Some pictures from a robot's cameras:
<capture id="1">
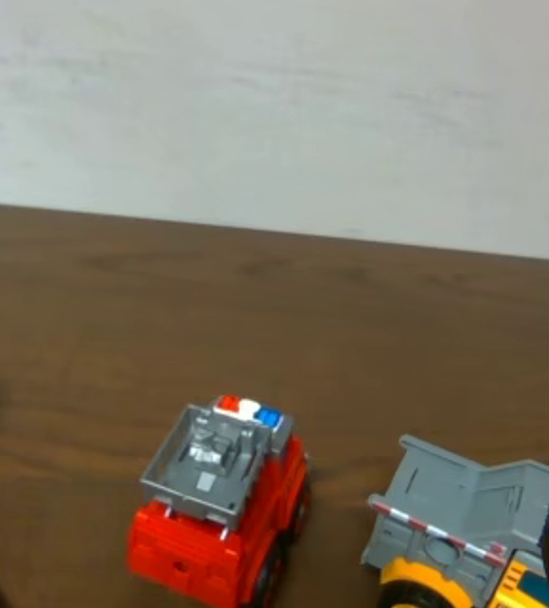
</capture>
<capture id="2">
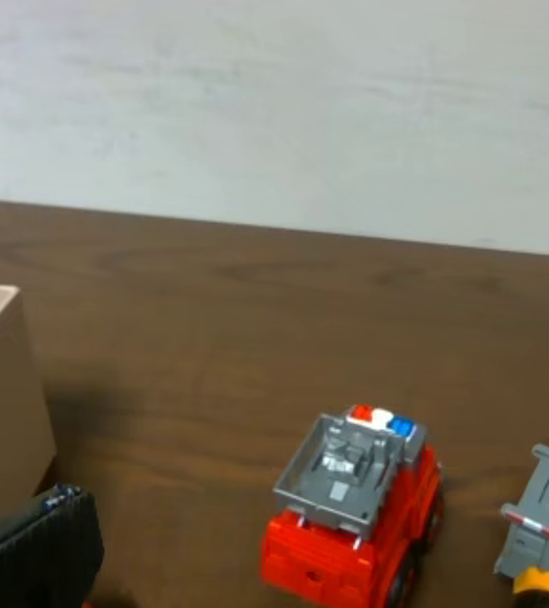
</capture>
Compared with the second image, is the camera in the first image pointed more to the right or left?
right
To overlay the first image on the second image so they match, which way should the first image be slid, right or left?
right
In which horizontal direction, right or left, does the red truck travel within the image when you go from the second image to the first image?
left
